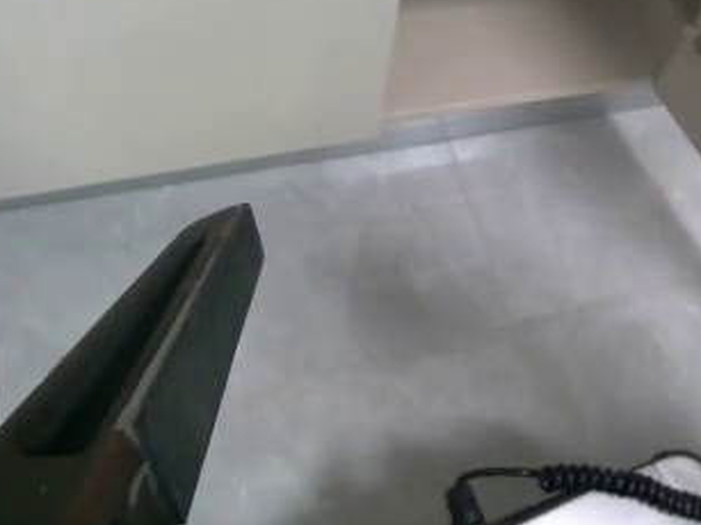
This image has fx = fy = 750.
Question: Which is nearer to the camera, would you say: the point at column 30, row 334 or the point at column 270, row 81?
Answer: The point at column 270, row 81.

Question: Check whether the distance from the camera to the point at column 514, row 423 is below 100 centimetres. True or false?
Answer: True.

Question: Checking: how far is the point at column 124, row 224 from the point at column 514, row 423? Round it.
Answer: 49 centimetres.

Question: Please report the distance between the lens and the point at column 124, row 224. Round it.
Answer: 88 centimetres.

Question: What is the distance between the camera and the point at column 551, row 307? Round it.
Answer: 89 centimetres.

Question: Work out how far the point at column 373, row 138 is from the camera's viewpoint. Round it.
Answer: 86 centimetres.

